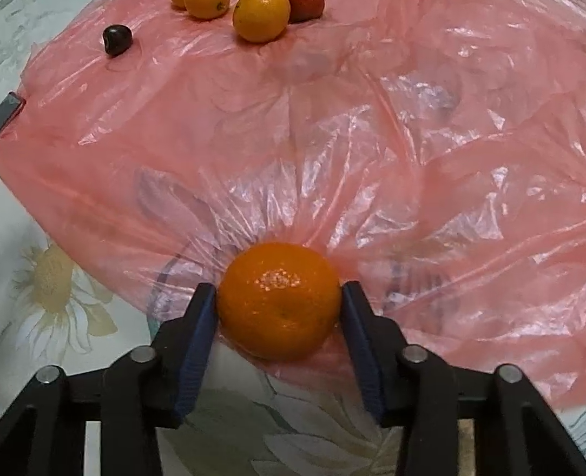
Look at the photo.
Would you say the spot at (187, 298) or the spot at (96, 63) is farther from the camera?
spot at (96, 63)
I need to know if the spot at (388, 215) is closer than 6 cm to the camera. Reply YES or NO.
NO
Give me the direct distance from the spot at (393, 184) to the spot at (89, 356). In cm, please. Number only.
15.8
